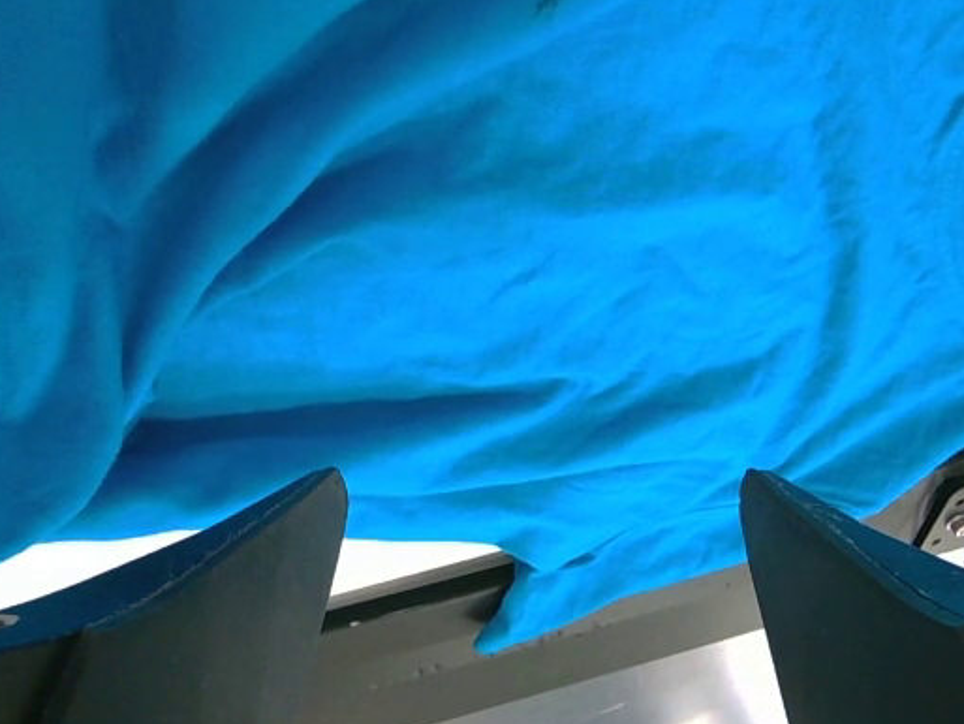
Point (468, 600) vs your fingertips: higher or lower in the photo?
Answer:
Lower
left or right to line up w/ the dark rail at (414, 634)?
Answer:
Left
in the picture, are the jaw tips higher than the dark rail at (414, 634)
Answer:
Yes
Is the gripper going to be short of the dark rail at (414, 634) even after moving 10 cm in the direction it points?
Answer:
No
